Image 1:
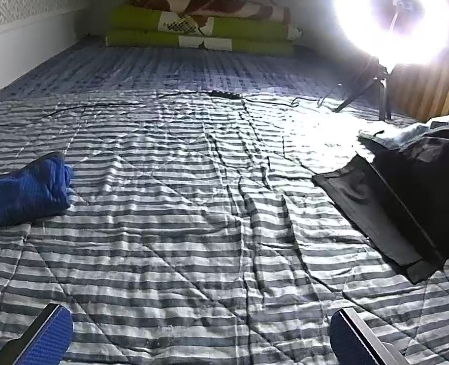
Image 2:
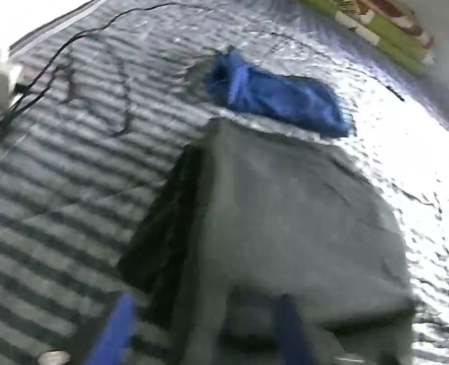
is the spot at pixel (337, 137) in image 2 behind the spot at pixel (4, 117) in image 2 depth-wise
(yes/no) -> yes
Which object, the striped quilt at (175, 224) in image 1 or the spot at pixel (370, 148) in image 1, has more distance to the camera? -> spot at pixel (370, 148) in image 1
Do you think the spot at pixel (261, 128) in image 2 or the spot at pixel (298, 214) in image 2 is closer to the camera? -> spot at pixel (298, 214) in image 2
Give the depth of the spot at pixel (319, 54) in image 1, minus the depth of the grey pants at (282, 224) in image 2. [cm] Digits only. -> 125.4
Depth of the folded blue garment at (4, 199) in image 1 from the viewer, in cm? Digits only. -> 36.9
